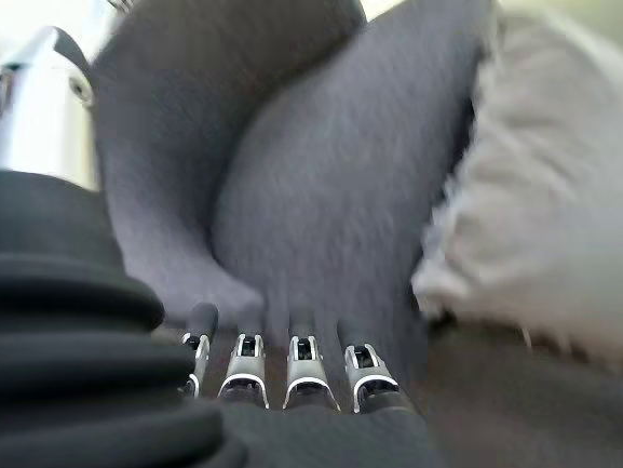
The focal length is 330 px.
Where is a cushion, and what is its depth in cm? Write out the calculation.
Position in the image: (542, 206)
Endpoints: (521, 328), (597, 32)
Span in pixels = sqrt((597 - 521)**2 + (328 - 32)**2) = 306 px
Physical span ~ 33.3 cm
Distance from the camera = focal length * physical span / span in pixels = 330 * 33.3 / 306 = 35.9 cm
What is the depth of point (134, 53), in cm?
76.7
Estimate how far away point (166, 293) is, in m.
0.48
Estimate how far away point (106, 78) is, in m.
0.77
